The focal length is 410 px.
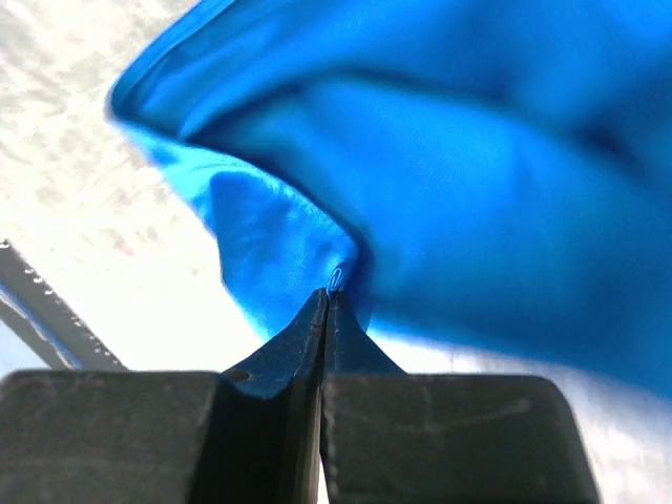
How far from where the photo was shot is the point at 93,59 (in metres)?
0.221

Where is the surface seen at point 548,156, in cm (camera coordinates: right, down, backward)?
(8.2, -3.7, -16.5)

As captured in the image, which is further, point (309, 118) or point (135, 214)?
point (135, 214)

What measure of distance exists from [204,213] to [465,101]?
14.8 centimetres

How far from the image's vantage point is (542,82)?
6.10 inches

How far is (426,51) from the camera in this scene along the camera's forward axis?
0.161m

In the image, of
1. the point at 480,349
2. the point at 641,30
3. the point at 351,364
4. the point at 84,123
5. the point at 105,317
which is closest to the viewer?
the point at 351,364

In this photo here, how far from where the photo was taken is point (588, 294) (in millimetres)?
186

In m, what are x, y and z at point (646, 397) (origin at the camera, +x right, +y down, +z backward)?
(0.146, 0.071, -0.197)

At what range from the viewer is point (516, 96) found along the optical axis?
16.0cm

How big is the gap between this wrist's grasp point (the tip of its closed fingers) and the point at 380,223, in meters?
0.068

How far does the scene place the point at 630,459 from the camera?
0.718ft

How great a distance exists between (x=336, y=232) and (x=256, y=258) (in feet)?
0.145

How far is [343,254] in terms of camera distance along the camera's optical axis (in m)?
0.214

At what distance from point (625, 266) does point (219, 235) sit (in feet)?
0.633

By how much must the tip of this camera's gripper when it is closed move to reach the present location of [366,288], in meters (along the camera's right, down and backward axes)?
(0.018, 0.002, -0.075)

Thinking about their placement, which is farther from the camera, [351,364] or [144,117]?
[144,117]

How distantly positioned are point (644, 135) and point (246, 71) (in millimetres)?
162

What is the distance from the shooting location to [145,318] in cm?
33.0

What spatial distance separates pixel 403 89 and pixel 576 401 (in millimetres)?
180

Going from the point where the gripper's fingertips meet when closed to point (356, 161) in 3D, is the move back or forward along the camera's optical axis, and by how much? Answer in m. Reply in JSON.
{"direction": "forward", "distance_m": 0.043}

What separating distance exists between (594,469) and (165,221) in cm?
29.6

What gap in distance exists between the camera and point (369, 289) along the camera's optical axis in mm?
225

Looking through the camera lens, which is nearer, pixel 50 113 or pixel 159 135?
pixel 159 135

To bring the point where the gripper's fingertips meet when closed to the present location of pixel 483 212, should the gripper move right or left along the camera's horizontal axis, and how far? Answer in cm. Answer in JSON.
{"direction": "right", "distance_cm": 6.8}

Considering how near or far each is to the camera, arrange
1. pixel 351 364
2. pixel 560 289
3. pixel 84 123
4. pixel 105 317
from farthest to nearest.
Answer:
pixel 105 317 > pixel 84 123 > pixel 560 289 > pixel 351 364

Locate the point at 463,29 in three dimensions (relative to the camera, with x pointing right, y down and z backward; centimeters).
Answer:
(4.5, -8.2, -15.3)
